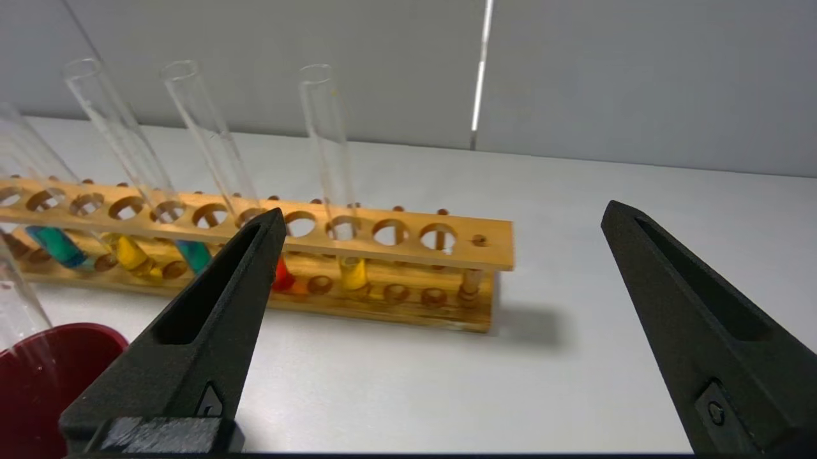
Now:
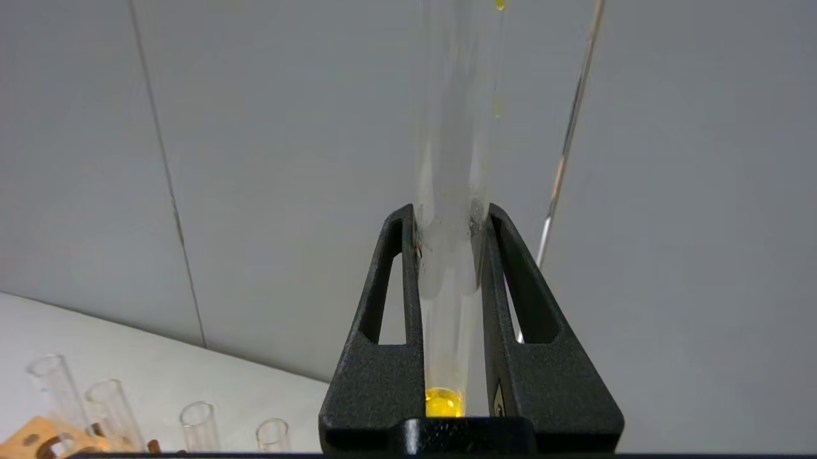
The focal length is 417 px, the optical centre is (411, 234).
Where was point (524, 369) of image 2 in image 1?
on the gripper
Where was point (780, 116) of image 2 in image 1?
out of view
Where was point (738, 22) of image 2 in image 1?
out of view
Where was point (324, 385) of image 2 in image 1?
[281, 137]
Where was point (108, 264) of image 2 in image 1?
out of view
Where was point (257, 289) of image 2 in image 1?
[169, 25]
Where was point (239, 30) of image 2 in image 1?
out of view
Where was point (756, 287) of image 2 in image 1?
out of view
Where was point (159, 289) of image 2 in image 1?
[52, 54]
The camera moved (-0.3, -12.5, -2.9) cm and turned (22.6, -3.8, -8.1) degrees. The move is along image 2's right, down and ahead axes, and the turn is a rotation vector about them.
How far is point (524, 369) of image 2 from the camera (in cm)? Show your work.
In image 1: it moves with the camera, so can't triangulate
Depth ≈ 11.1 cm
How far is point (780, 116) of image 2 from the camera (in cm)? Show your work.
In image 1: out of view, so can't triangulate
Depth ≈ 27.5 cm
